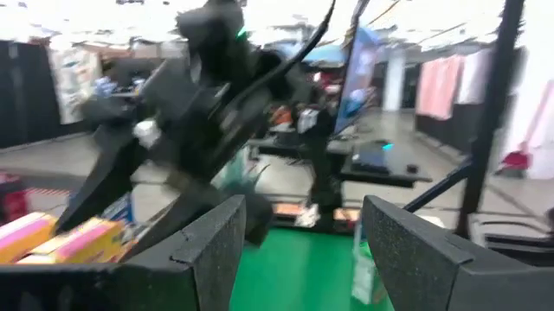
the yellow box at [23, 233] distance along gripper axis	13.6 cm.
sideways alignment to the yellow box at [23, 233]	Left: 26.4 cm.
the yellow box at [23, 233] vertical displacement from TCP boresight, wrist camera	Down: 10.9 cm.
